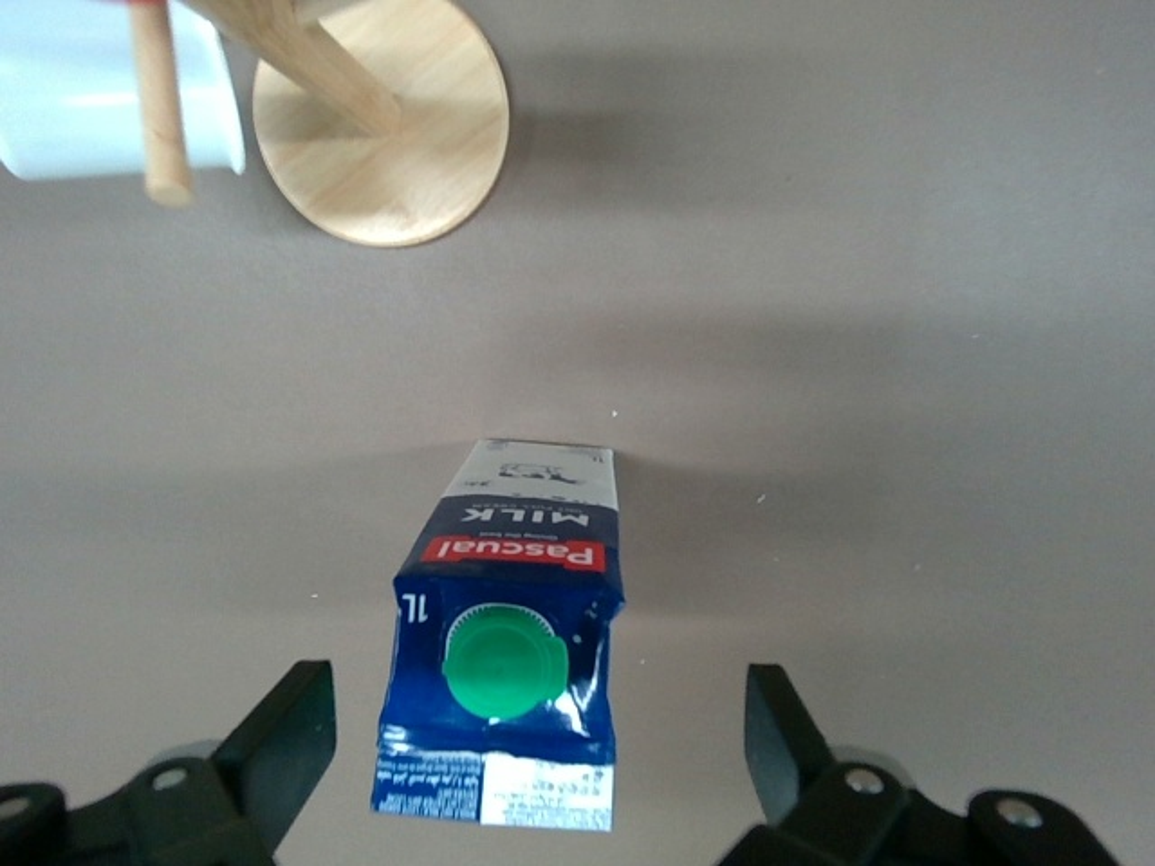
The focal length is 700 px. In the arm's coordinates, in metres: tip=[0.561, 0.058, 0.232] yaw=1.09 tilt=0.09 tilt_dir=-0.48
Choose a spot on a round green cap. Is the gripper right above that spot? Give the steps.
Round green cap: pixel (508, 663)
Spot straight below the gripper: (546, 638)
Gap right in the picture ~ -0.012 m
Gap up in the picture ~ -0.006 m
Picture right, in the arm's axes = (cos(yaw), sin(yaw)) = (cos(1.09), sin(1.09)) = (0.462, 0.887)
Picture up, in the arm's axes = (-sin(yaw), cos(yaw)) = (-0.887, 0.462)
Move = gap right * picture right + gap up * picture up = -0.012 * (0.462, 0.887) + (-0.006) * (-0.887, 0.462) = (0.000, -0.013) m
Target = tip + move = (0.561, 0.058) + (0.000, -0.013) = (0.561, 0.045) m
Length of the move = sqrt(0.000**2 + (-0.013)**2) = 0.013 m
Lined up (within 0.02 m)? 0.013 < 0.02, so yes
